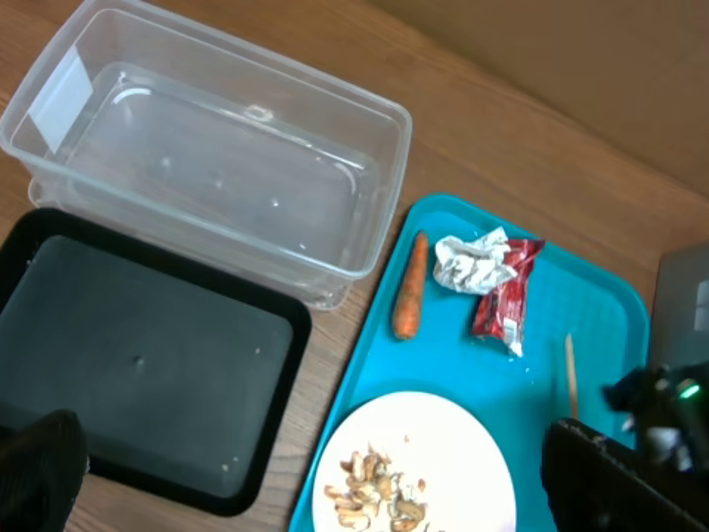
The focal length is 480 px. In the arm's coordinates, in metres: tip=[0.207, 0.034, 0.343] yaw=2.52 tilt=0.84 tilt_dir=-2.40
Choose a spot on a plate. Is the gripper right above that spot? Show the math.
Plate: at (414, 426)
Where the gripper would land: (220, 443)
Offset right in the image ≈ 0.179 m
Offset up in the image ≈ 0.018 m
Image right, in the arm's axes = (cos(yaw), sin(yaw)) = (cos(2.52), sin(2.52)) = (-0.813, 0.582)
Image up, in the arm's axes = (-sin(yaw), cos(yaw)) = (-0.582, -0.813)
Move = offset right × image right + offset up × image up = 0.179 × (-0.813, 0.582) + 0.018 × (-0.582, -0.813) = (-0.156, 0.090) m
Target = tip + move = (0.207, 0.034) + (-0.156, 0.090) = (0.051, 0.124) m
Length of the move = √((-0.156)² + 0.090²) = 0.180 m
Lined up (within 0.02 m)? 0.180 ≥ 0.02, so no
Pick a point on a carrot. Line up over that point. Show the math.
Carrot: at (414, 278)
Where the gripper would land: (220, 443)
Offset right in the image ≈ 0.181 m
Offset up in the image ≈ 0.161 m
Image right, in the arm's axes = (cos(yaw), sin(yaw)) = (cos(2.52), sin(2.52)) = (-0.813, 0.582)
Image up, in the arm's axes = (-sin(yaw), cos(yaw)) = (-0.582, -0.813)
Move = offset right × image right + offset up × image up = 0.181 × (-0.813, 0.582) + 0.161 × (-0.582, -0.813) = (-0.241, -0.026) m
Target = tip + move = (0.207, 0.034) + (-0.241, -0.026) = (-0.034, 0.008) m
Length of the move = √((-0.241)² + (-0.026)²) = 0.242 m
Lined up before moving (within 0.02 m)? 0.242 ≥ 0.02, so no
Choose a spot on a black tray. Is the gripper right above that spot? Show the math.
Black tray: at (110, 331)
Where the gripper would land: (220, 443)
Offset right in the image ≈ -0.104 m
Offset up in the image ≈ 0.093 m
Image right, in the arm's axes = (cos(yaw), sin(yaw)) = (cos(2.52), sin(2.52)) = (-0.813, 0.582)
Image up, in the arm's axes = (-sin(yaw), cos(yaw)) = (-0.582, -0.813)
Move = offset right × image right + offset up × image up = -0.104 × (-0.813, 0.582) + 0.093 × (-0.582, -0.813) = (0.030, -0.136) m
Target = tip + move = (0.207, 0.034) + (0.030, -0.136) = (0.237, -0.102) m
Length of the move = √(0.030² + (-0.136)²) = 0.139 m
Lined up (within 0.02 m)? 0.139 ≥ 0.02, so no
